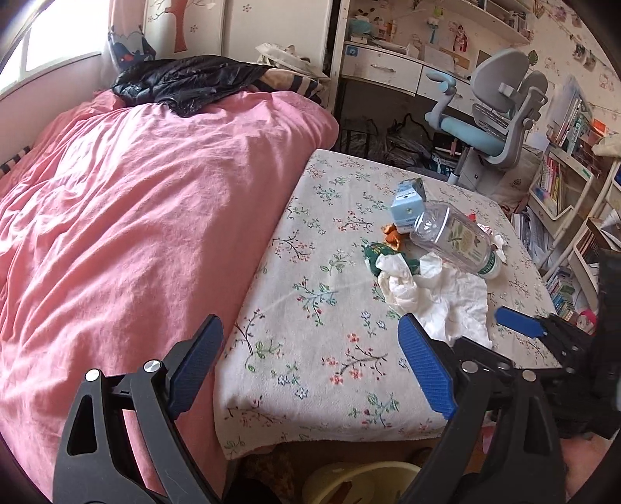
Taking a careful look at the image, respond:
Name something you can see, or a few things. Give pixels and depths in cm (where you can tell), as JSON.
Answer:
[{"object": "blue carton", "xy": [408, 206], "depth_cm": 28.1}, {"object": "floral-cloth table", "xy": [322, 349], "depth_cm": 19.5}, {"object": "black jacket", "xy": [187, 81], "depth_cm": 58.1}, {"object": "yellow bin", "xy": [357, 481]}, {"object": "grey-blue chair", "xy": [492, 117], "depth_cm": 60.4}, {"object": "clear plastic bottle", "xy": [453, 236]}]

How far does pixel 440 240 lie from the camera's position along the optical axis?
8.84 inches

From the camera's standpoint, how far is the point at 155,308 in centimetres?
16.3

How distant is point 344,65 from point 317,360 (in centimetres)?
131.6

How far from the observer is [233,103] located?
533 millimetres

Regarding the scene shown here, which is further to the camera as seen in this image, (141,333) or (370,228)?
(370,228)

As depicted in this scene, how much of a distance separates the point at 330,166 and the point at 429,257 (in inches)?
11.20

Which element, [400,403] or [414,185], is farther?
[414,185]

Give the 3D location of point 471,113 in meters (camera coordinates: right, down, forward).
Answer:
(0.910, -0.779, 0.942)

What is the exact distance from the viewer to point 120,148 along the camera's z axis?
12.50 inches

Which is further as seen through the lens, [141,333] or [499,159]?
[499,159]

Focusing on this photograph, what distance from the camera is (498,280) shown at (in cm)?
28.9

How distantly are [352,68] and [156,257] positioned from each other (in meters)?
1.277

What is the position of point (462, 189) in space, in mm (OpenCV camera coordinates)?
(378, -157, 489)

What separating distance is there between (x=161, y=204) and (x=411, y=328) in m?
0.260

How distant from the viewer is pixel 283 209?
34.0cm

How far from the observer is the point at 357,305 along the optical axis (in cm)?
23.5

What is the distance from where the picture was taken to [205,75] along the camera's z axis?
1.914 feet
